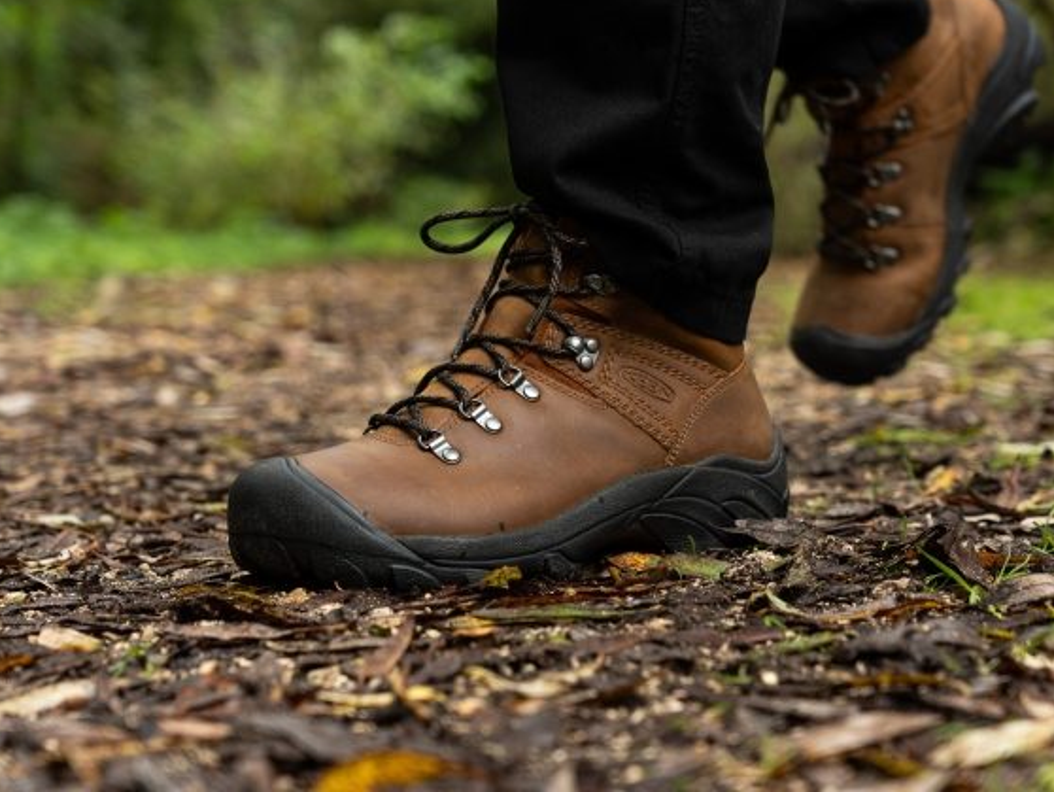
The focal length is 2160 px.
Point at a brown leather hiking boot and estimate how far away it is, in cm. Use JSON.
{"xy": [527, 441], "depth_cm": 115.3}
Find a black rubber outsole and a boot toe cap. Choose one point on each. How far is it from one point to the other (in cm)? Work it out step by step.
Black rubber outsole: pixel (556, 547), depth ~ 115.2 cm
Boot toe cap: pixel (308, 532), depth ~ 110.6 cm
Difference in the image plane ~ 12.7 cm
Depth difference = 115.2 - 110.6 = 4.6 cm
Distance = sqrt(difference in the image plane**2 + depth difference**2) = sqrt(12.7**2 + 4.6**2) = 13.5 cm
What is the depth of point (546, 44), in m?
1.155
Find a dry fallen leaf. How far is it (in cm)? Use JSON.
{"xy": [1002, 741], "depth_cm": 89.0}
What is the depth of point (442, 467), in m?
1.138
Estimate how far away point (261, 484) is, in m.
1.109
